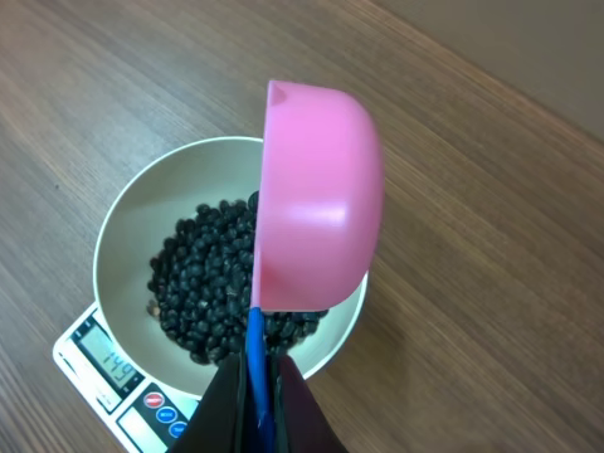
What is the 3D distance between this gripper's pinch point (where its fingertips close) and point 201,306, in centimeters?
19.2

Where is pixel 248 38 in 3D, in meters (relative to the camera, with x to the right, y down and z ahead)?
(-0.058, -0.203, 0.436)

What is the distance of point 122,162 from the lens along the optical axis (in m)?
0.376

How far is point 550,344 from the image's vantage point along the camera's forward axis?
34.4cm

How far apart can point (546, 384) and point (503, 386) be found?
0.033 meters

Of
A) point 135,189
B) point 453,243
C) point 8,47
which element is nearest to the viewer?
point 135,189

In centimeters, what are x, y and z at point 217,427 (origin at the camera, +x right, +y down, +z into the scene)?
(-1.3, 3.1, 6.1)

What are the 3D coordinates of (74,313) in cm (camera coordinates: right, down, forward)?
(-19.2, 7.4, 32.5)

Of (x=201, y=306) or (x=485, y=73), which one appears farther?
(x=485, y=73)

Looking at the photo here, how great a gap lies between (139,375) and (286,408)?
0.884 ft

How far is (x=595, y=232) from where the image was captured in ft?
1.244

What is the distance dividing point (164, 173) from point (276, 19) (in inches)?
10.51

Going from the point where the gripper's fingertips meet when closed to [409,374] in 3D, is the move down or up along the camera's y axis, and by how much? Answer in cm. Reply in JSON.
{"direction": "down", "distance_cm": 8.1}

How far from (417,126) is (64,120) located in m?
0.351

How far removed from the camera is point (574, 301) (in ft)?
1.170

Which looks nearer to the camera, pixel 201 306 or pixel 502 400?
pixel 201 306

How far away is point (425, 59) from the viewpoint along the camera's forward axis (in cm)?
43.6

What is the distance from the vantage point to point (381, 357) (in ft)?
1.086

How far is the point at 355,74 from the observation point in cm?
42.5

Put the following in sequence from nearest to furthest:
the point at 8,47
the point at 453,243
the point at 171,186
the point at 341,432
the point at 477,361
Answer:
the point at 171,186, the point at 341,432, the point at 477,361, the point at 453,243, the point at 8,47

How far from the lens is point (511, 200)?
0.385 meters

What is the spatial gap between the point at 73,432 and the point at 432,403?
27.6cm

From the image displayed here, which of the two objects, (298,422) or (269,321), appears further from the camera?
(269,321)

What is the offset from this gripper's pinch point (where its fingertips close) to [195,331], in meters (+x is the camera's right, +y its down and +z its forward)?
(-0.063, 0.038, 0.180)

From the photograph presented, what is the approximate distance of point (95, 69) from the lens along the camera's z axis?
1.351 ft

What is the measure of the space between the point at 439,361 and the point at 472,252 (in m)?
0.098

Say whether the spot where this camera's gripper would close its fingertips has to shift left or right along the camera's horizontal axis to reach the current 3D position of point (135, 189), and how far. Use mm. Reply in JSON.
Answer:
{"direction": "left", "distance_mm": 101}
